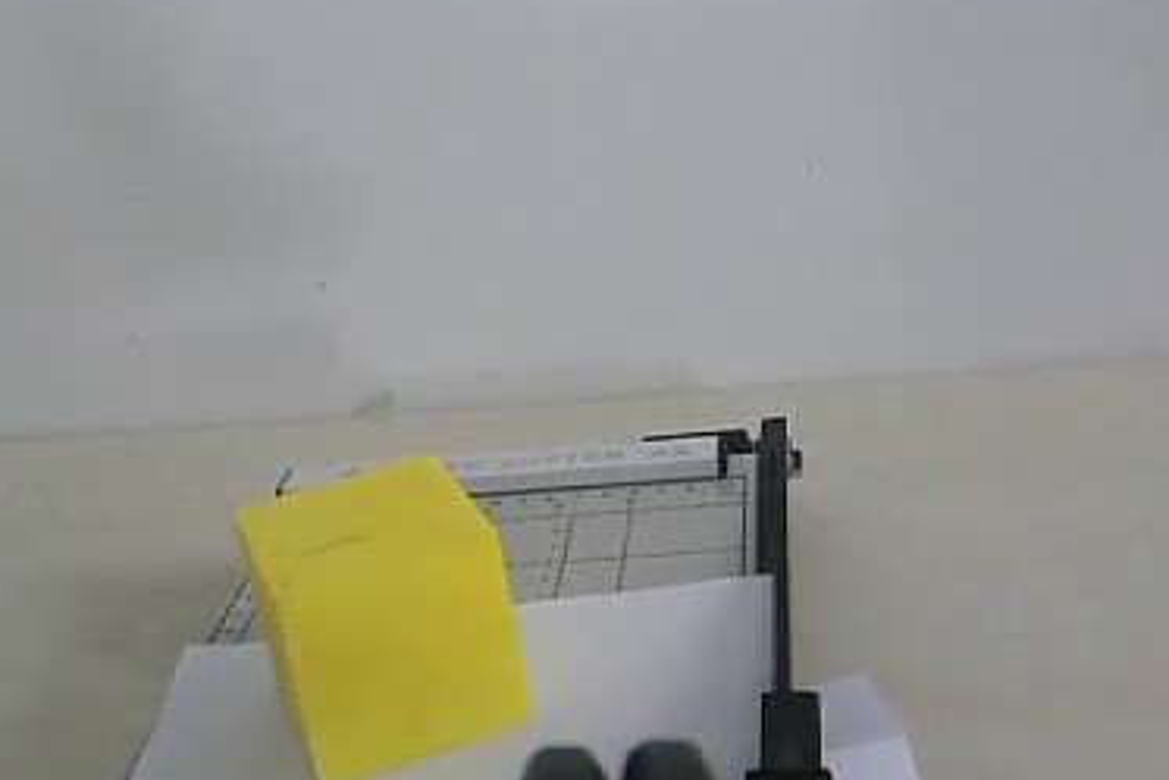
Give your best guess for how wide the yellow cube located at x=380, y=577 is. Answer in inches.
2.4 in.
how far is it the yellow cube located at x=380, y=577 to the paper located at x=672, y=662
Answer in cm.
9.4 cm.
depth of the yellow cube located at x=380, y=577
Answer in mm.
399 mm.
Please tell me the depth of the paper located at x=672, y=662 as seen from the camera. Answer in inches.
17.5 in.
